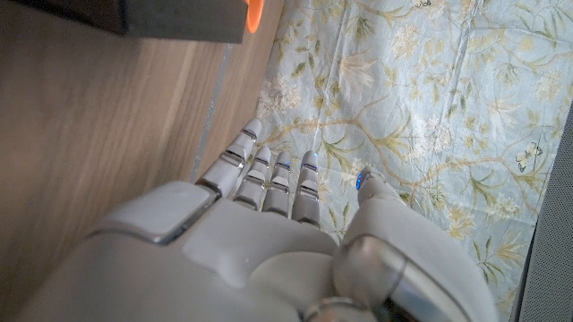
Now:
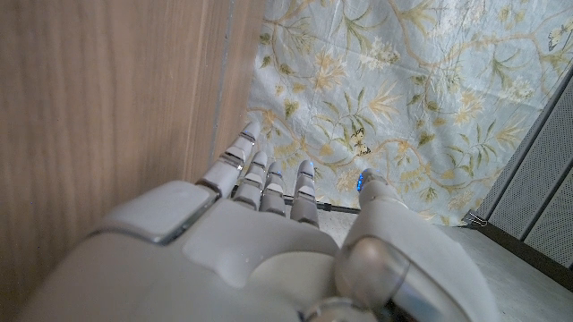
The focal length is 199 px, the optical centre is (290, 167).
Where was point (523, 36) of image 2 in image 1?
[492, 159]
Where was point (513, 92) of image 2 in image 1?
[500, 208]
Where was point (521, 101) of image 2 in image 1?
[511, 217]
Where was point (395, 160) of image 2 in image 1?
hidden
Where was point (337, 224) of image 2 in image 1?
out of view
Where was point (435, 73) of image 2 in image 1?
[418, 191]
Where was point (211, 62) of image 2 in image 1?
hidden
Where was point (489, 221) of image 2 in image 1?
out of view
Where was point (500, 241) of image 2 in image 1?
out of view
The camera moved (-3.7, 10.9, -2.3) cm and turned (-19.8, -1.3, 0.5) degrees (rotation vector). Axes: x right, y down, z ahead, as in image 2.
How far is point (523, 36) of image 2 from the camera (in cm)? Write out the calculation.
Same point in image 1: (492, 159)
Lens distortion: small, but non-square pixels can throw off triangulation
Depth: about 52.7 cm
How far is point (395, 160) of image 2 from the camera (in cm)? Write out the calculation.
Same point in image 1: hidden, so can't triangulate
Depth: about 64.6 cm
